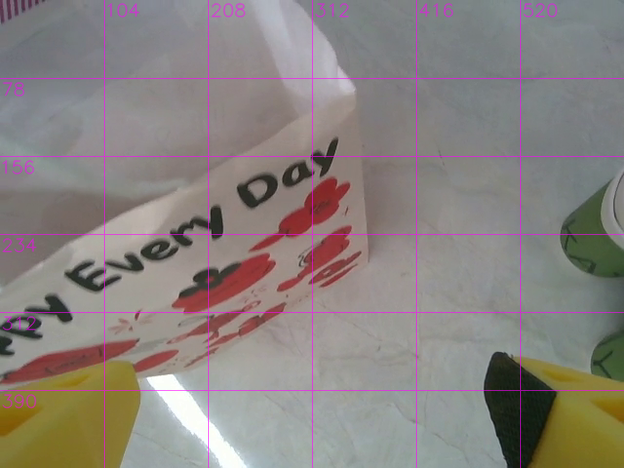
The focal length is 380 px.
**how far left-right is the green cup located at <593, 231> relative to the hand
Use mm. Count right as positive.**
207

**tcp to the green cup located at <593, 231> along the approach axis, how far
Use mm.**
184

